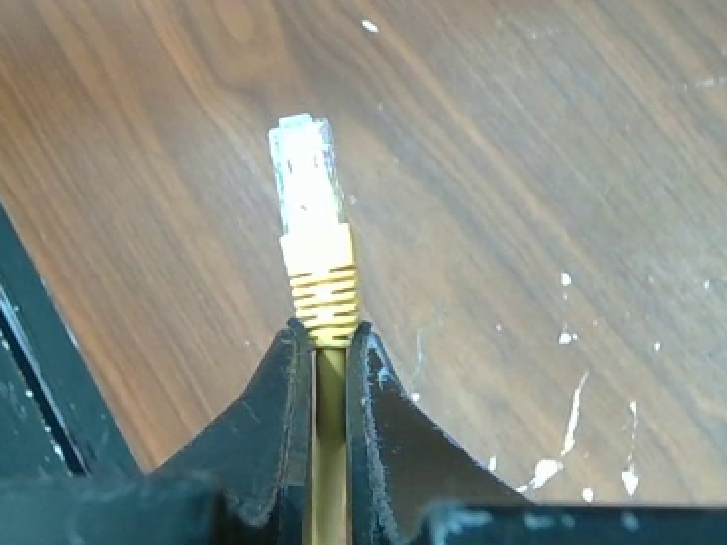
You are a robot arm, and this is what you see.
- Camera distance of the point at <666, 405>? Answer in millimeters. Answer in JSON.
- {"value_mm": 335}
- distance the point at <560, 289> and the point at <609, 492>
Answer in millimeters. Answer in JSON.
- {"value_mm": 90}
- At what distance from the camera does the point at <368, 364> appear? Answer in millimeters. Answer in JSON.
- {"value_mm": 120}
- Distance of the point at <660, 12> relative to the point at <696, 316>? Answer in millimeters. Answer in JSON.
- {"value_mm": 132}
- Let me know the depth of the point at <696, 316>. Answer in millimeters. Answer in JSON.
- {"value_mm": 332}
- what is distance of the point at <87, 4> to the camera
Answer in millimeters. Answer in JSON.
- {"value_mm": 423}
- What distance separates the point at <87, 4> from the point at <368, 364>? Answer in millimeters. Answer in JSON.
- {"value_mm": 378}
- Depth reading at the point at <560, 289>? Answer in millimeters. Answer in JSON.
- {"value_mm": 348}
